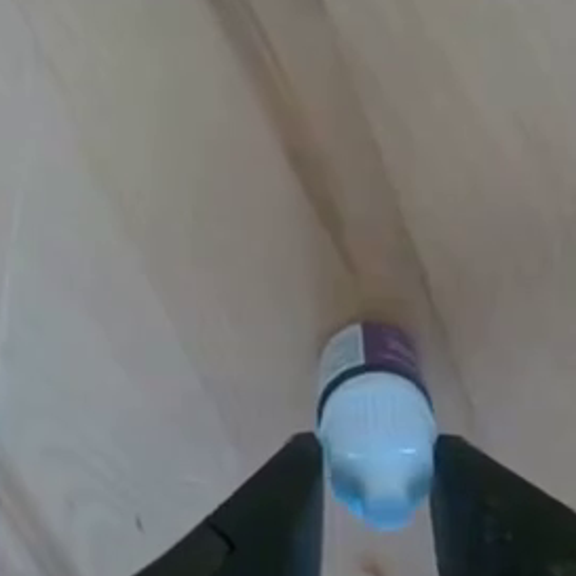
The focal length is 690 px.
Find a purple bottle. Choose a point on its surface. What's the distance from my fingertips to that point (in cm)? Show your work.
Where the fingertips would meet: pixel (381, 468), depth ≈ 10.9 cm
Purple bottle: pixel (374, 410), depth ≈ 9.7 cm
Ahead = object depth - fingertip depth = 9.7 - 10.9 = -1.2 cm
Right of the fingertips ≈ -0.2 cm
Down from the fingertips ≈ -1.0 cm
Total distance = sqrt(ahead^2 + right^2 + down^2) = sqrt((-1.2)^2 + (-0.2)^2 + (-1.0)^2) = 1.6 cm
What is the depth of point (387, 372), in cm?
10.4
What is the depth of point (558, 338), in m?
0.126
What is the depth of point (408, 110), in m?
0.114
